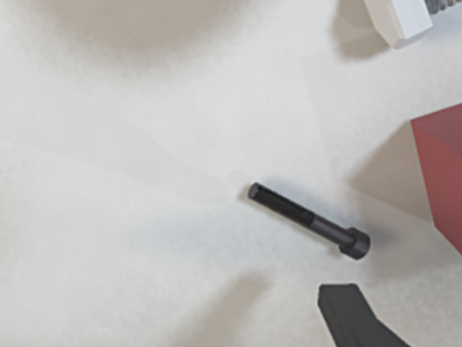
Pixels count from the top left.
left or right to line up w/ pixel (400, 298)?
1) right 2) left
1
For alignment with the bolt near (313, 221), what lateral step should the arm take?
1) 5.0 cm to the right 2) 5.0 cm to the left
1
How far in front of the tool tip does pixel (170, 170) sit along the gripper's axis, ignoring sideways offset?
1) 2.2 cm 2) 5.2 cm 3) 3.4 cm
3
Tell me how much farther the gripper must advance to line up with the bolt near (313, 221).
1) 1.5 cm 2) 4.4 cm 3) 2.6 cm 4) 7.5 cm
3
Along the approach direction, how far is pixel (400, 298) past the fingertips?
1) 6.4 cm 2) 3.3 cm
2
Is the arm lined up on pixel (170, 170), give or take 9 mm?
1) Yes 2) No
2
